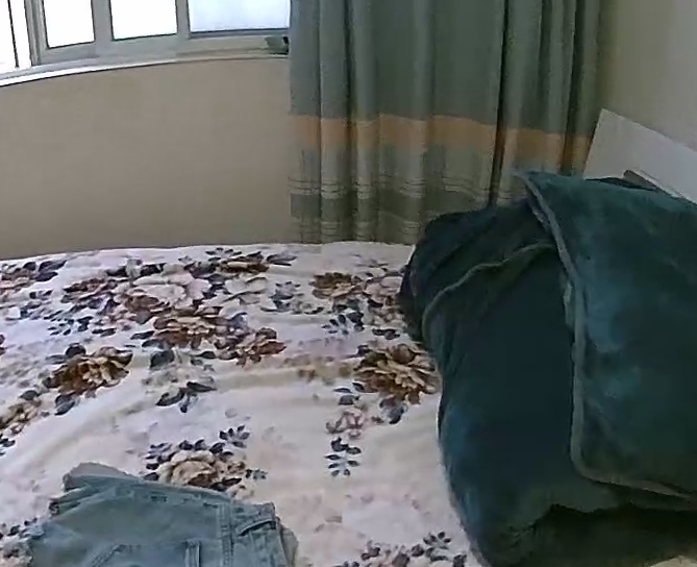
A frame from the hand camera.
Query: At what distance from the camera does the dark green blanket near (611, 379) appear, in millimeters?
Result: Roughly 751 mm from the viewpoint.
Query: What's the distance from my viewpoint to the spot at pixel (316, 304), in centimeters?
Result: 136 cm.
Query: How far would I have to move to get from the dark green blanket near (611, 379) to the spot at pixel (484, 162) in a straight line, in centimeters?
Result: Close to 111 cm.
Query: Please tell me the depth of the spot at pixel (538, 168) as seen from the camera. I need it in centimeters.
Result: The camera is 178 cm from the spot at pixel (538, 168).
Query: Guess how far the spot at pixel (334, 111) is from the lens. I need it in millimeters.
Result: 1661 mm.
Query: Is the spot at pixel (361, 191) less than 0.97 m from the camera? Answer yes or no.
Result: No
